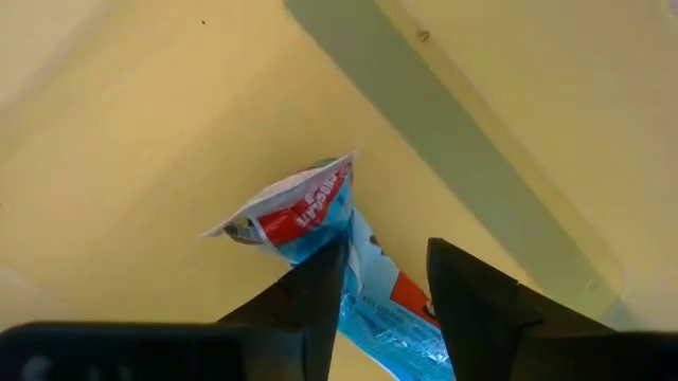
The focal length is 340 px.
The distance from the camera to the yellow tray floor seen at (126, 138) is 12.0 cm.
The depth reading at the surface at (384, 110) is 13.1 cm.
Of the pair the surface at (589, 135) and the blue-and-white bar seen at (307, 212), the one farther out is the surface at (589, 135).
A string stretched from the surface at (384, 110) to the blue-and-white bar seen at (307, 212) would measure 5.7 cm.
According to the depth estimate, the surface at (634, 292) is 16.2 cm from the camera.
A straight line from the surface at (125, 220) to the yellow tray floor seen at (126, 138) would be 3.0 cm long.
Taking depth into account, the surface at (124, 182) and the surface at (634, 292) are 22.7 cm apart.
